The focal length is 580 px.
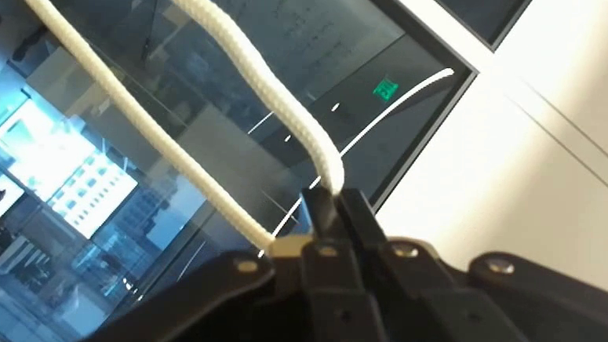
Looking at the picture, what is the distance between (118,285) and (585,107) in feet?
11.41

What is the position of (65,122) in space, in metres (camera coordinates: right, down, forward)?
(-1.954, -0.394, 4.506)

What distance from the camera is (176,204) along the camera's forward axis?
15.296 ft

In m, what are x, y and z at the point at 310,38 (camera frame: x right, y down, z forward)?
(0.032, -0.774, 3.346)

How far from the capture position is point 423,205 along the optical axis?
2.27 metres

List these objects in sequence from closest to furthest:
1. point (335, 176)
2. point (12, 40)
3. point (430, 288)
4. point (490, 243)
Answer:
point (430, 288) → point (335, 176) → point (490, 243) → point (12, 40)

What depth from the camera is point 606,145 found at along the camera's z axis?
8.315 ft

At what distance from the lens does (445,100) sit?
8.008 ft

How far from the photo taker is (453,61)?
2.53 m

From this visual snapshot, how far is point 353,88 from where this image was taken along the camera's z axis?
3453mm

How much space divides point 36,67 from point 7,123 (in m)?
0.53

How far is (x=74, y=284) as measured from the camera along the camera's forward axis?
439.3 cm

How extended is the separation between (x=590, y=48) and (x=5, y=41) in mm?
3096

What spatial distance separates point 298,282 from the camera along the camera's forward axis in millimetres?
123

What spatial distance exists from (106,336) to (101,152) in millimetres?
4754

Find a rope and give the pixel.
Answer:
(227, 30)

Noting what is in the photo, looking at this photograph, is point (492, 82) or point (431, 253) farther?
point (492, 82)

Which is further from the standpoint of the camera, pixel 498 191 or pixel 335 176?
pixel 498 191
